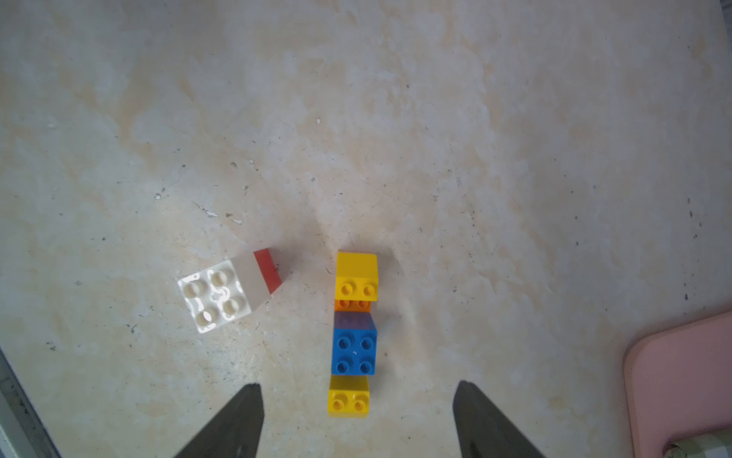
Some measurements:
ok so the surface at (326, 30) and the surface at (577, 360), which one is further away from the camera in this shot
the surface at (577, 360)
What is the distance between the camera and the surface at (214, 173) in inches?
roughly 8.3 inches
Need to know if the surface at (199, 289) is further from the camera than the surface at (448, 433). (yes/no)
no
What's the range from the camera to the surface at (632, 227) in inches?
roughly 9.6 inches
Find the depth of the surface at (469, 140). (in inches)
roughly 8.9 inches
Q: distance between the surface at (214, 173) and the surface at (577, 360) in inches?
roughly 14.6 inches
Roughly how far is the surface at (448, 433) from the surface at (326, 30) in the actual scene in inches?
roughly 13.8 inches
